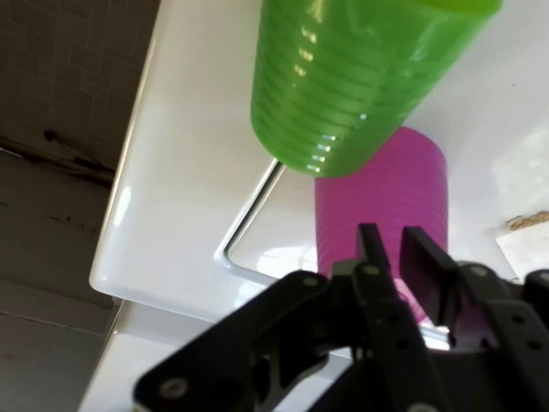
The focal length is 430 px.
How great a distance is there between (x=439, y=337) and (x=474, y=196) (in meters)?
0.182

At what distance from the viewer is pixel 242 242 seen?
314mm

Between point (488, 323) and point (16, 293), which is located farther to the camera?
point (16, 293)

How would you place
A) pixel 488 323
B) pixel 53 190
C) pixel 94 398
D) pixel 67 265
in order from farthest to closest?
pixel 53 190 → pixel 67 265 → pixel 94 398 → pixel 488 323

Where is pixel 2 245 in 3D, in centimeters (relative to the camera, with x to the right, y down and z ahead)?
(-82.5, 11.9, 140.1)

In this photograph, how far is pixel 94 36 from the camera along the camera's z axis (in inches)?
49.29

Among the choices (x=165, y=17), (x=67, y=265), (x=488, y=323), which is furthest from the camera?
(x=67, y=265)

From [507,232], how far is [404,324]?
215mm

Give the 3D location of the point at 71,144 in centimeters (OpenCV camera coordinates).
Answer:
(-69.9, -21.5, 156.5)

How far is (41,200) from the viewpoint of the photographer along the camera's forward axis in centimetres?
155.0

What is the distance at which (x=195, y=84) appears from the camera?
8.64 inches

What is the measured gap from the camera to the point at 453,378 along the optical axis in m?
0.085

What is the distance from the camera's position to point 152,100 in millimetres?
228

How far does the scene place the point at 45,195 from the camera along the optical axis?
156.9 cm

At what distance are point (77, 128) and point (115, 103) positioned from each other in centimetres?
18.9

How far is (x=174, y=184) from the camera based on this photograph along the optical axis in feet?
0.898

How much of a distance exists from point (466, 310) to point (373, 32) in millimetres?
79

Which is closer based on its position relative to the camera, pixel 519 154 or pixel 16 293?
pixel 519 154

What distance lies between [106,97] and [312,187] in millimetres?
1310

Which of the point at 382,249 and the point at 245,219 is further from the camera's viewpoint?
the point at 245,219

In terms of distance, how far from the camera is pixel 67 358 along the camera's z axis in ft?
4.221

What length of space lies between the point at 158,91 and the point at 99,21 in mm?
1162

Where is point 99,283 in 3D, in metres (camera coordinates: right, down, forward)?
(-0.140, 0.062, 0.362)
